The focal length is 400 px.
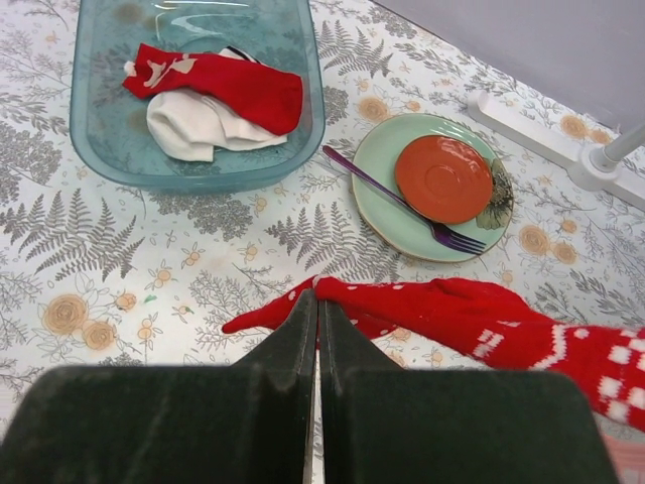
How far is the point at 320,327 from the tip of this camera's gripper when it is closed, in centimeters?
4.5

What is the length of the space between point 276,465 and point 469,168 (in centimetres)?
48.1

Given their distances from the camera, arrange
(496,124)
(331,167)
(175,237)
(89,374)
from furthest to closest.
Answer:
(496,124)
(331,167)
(175,237)
(89,374)

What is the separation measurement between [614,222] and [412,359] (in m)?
0.33

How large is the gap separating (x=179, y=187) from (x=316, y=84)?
0.18m

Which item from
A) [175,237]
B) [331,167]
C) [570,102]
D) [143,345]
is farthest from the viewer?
[570,102]

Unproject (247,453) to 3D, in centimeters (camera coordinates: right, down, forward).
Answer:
(-0.6, 1.7, 3.3)

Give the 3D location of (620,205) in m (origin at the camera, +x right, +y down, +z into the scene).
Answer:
(0.392, -0.054, 0.516)

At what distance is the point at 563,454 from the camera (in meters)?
0.03

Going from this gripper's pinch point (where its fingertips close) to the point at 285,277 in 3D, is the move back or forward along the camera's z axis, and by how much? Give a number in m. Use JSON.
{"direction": "forward", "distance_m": 0.279}

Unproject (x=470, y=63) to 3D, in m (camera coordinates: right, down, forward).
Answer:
(0.216, -0.269, 0.577)

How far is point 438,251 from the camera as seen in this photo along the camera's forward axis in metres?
0.44

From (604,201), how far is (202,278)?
1.692ft

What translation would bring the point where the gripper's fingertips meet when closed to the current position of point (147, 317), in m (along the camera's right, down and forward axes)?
(-0.175, 0.052, 0.247)

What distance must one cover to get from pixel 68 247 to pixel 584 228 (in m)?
0.60

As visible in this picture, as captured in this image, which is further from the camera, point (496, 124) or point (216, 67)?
point (496, 124)

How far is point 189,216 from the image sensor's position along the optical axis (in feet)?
1.44

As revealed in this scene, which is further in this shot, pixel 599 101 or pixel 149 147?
pixel 599 101

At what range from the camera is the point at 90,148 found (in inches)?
14.66

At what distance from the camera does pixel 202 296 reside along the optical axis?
0.41m

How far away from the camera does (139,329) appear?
391mm

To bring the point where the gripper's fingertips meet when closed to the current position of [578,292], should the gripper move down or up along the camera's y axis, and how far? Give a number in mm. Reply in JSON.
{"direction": "down", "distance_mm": 36}

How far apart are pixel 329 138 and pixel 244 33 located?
20.1 cm

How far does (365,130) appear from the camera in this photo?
0.51 m

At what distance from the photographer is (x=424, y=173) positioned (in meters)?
0.47

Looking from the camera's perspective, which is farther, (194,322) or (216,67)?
(216,67)

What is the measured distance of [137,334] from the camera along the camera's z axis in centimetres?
38.9
